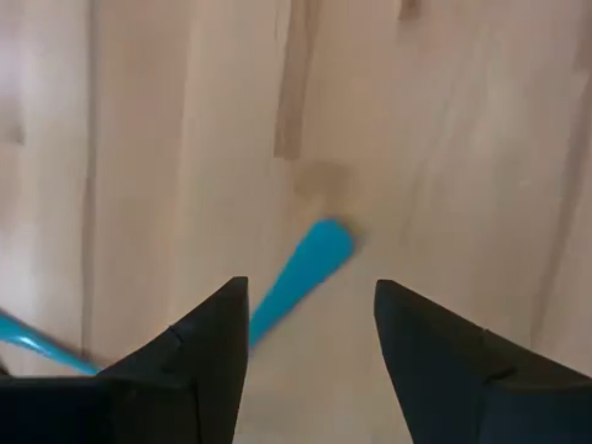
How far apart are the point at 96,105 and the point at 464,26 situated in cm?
16.6

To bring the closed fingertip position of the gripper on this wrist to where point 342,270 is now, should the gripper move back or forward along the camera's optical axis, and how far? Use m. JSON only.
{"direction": "forward", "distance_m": 0.070}

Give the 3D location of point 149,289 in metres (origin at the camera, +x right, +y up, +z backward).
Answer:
(-0.075, -0.034, -0.200)

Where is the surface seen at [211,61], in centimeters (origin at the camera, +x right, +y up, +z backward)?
(-3.8, 7.1, -17.6)

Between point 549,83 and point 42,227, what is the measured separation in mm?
244

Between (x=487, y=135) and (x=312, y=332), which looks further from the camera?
(x=312, y=332)

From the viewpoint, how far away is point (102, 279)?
205 millimetres

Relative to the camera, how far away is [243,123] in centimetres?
17.8

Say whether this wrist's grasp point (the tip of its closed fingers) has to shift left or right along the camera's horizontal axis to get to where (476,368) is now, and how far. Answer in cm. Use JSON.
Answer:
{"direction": "right", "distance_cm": 2.3}

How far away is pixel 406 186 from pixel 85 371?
197 millimetres

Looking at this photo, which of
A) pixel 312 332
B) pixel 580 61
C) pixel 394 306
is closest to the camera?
pixel 394 306

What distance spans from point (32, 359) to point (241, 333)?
20.3 cm

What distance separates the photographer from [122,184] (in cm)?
19.4

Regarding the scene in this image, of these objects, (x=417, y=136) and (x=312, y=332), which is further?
(x=312, y=332)

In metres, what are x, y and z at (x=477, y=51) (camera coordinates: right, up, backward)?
(0.070, 0.066, -0.156)

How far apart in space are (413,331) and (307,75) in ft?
0.400

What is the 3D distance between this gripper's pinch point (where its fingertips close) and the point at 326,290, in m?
0.075

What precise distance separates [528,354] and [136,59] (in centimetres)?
18.8

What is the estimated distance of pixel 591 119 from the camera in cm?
15.3

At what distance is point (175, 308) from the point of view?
0.199 m

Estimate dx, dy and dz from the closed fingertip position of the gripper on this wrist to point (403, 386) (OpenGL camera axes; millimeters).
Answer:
(19, -16, 21)

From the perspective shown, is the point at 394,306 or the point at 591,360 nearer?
the point at 394,306

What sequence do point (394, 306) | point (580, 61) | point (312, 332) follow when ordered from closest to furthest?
point (394, 306) < point (580, 61) < point (312, 332)

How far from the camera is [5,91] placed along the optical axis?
198mm

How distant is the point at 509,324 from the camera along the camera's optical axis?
0.559 ft

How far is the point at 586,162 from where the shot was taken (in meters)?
0.155

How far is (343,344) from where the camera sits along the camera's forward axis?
186 mm
